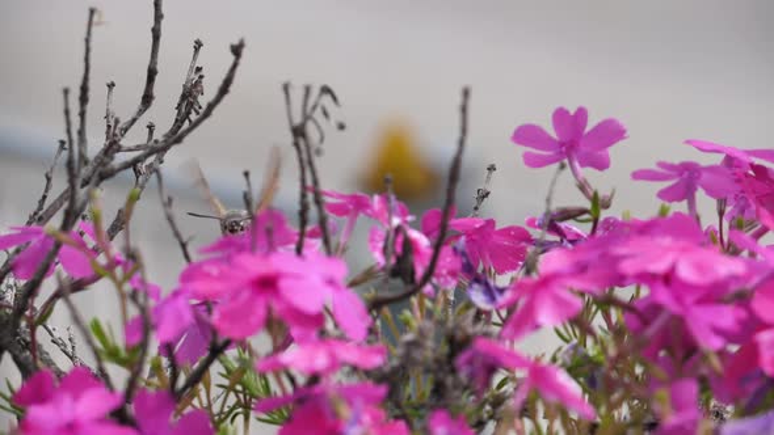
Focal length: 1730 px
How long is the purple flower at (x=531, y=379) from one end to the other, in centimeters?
2.3 cm
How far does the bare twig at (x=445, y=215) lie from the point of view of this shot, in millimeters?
294 mm
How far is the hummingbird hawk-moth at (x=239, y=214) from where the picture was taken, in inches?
13.1 in
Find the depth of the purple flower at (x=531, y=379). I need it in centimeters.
26.9 cm
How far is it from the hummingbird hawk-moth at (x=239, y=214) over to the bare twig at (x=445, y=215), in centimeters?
5.5 cm
